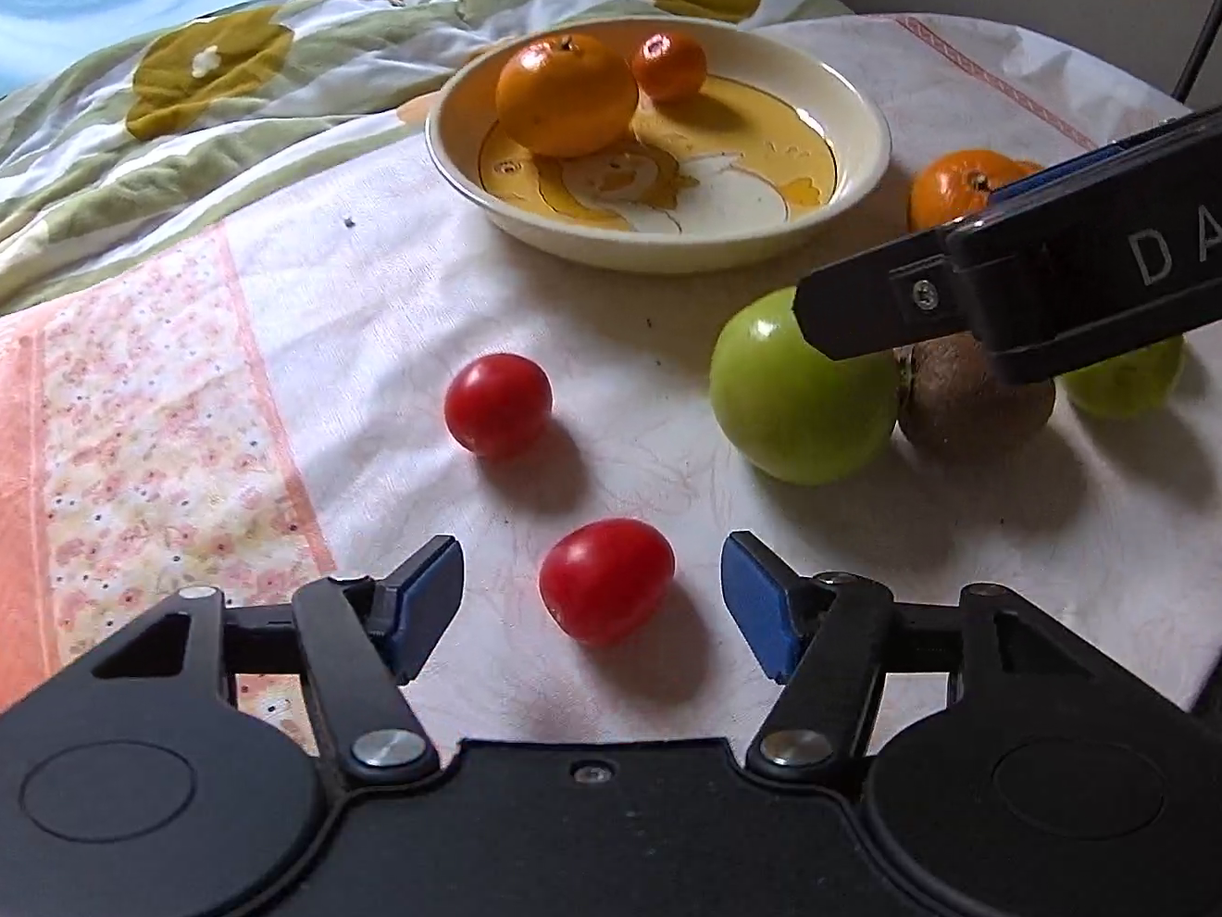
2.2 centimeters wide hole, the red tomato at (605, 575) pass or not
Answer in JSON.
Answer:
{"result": false}
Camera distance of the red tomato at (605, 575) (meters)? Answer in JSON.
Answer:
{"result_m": 0.147}
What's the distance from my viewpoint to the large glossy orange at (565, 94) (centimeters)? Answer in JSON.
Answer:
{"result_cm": 26.8}
